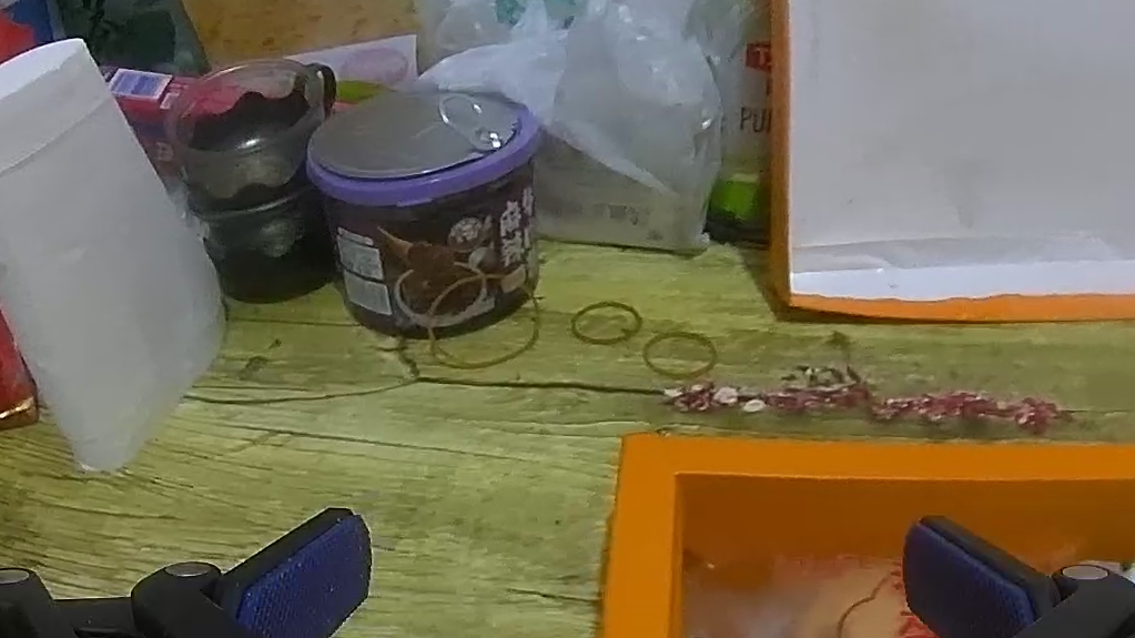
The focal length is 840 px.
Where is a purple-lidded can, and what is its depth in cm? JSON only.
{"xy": [436, 218], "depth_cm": 33.4}
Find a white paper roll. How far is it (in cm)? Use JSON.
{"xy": [92, 251], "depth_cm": 27.1}
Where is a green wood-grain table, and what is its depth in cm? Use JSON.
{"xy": [436, 462], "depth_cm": 30.9}
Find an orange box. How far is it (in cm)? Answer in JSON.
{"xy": [636, 484], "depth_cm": 23.0}
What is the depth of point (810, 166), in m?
0.386
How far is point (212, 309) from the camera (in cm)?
35.4
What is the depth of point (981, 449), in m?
0.238
